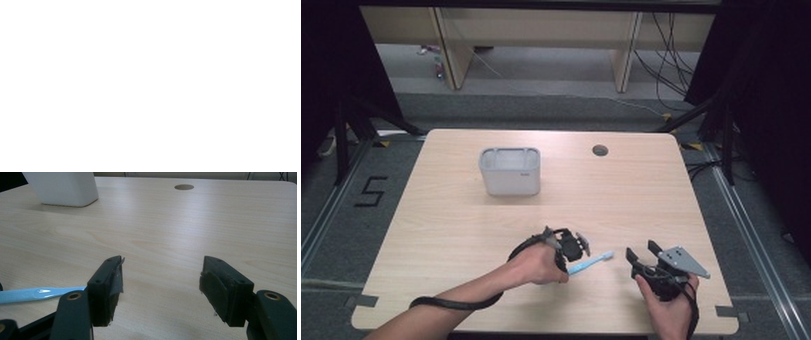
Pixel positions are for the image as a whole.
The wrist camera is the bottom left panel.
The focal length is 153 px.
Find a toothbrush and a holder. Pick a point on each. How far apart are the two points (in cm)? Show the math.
Toothbrush: at (38, 294), depth ~ 15.5 cm
Holder: at (63, 187), depth ~ 30.6 cm
Difference across the image ~ 18.8 cm
Depth difference = 30.6 - 15.5 = 15.1 cm
Straight-line distance = sqrt(difference across the image**2 + depth difference**2) = sqrt(18.8**2 + 15.1**2) = 24.1 cm
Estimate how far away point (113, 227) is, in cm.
25.8
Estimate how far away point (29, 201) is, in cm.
38.4
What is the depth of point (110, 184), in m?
0.460
